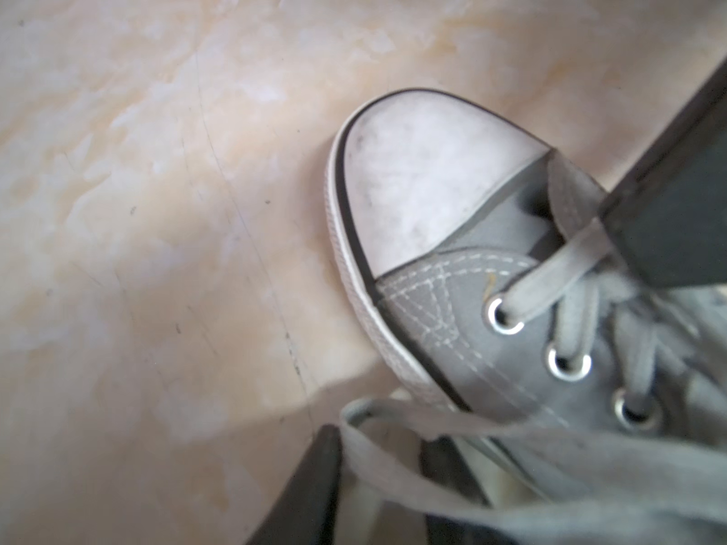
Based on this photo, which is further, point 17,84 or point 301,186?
point 17,84

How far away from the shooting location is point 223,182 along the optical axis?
13.8 cm

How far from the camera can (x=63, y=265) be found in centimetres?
13.1

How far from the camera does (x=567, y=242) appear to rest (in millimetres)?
74

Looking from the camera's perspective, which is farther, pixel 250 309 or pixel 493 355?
pixel 250 309

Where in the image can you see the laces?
(551, 275)

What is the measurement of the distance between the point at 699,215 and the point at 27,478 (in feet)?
0.63

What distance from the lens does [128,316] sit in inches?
4.79

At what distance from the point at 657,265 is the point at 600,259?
11 mm

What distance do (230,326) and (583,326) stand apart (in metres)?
0.11

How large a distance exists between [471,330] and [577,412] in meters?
0.03

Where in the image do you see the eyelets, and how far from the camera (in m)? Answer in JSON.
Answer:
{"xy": [506, 318], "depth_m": 0.071}

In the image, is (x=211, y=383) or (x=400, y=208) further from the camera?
(x=211, y=383)

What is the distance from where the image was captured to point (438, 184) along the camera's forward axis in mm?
82

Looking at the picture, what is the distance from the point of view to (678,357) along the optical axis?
0.06 m

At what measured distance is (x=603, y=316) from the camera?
66mm

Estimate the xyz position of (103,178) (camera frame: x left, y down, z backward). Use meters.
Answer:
(0.117, -0.040, -0.143)

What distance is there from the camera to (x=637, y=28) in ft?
0.49

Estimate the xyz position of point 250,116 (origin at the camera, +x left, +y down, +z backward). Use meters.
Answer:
(0.054, -0.070, -0.149)
